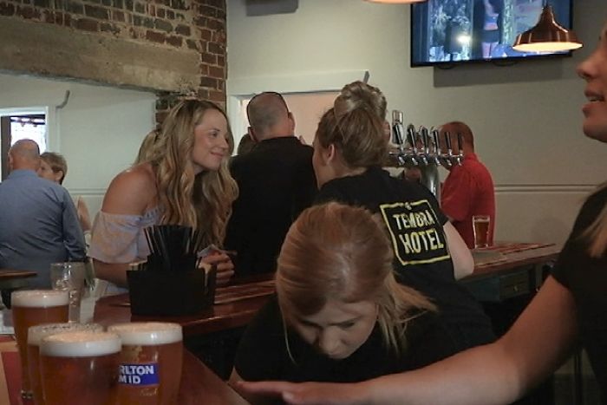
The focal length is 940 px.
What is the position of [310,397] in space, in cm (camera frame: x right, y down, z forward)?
(1, 29, 140)

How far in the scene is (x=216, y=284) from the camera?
2.88m

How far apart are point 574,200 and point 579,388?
5.72 ft

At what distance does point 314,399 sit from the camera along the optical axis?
1393 mm

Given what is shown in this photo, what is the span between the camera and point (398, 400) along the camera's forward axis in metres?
1.44

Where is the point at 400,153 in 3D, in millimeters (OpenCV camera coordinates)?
(442, -222, 4285)

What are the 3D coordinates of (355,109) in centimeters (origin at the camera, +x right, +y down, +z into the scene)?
(16, -29, 291)

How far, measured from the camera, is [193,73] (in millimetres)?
6848

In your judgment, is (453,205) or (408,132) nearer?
(408,132)

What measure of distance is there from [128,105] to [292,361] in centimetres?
580

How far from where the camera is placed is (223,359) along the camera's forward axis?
2643mm

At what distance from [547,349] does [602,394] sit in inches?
4.5

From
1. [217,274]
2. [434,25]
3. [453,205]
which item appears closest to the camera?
[217,274]

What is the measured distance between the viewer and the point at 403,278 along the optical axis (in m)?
2.48

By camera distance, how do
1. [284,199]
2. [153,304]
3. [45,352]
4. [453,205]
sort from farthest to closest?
[453,205]
[284,199]
[153,304]
[45,352]

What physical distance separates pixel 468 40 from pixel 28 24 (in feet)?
9.36

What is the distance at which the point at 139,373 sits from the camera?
3.93 feet

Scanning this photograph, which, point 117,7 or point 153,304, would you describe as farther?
point 117,7

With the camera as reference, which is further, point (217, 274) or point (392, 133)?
point (392, 133)

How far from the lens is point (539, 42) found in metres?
5.22

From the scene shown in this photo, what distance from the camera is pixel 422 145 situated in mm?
4422

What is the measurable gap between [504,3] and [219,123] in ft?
11.3

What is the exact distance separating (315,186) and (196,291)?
5.16 ft
